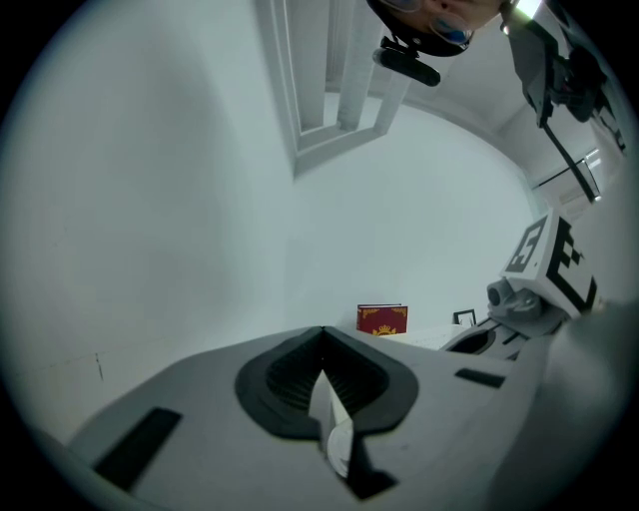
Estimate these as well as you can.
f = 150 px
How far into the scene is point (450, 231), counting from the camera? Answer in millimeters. 645 mm
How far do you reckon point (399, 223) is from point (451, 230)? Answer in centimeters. 32.4 cm
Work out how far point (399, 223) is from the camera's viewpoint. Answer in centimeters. 65.0 cm
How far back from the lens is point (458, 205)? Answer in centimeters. 67.8 cm
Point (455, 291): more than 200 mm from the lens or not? yes
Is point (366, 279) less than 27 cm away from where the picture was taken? no
